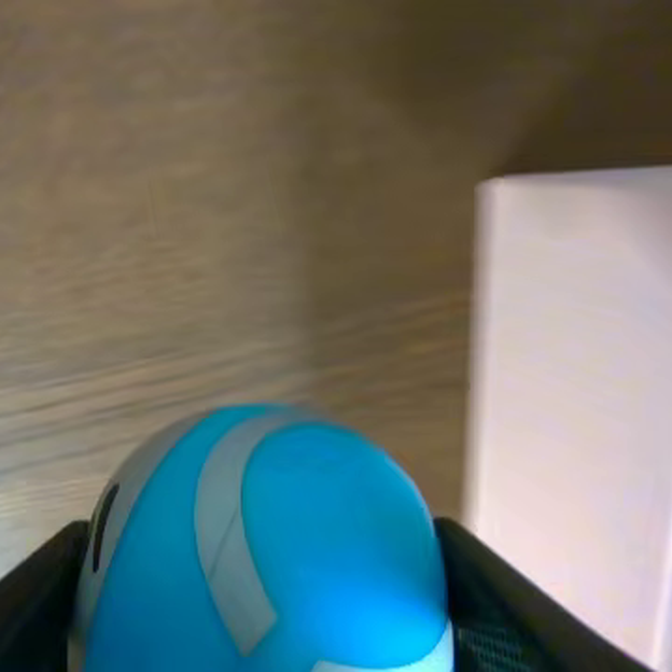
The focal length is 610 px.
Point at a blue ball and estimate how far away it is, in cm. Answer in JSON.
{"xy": [262, 570], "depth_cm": 7.3}
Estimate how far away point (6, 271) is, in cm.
20.2
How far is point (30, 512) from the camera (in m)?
0.226
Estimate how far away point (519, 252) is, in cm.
18.4
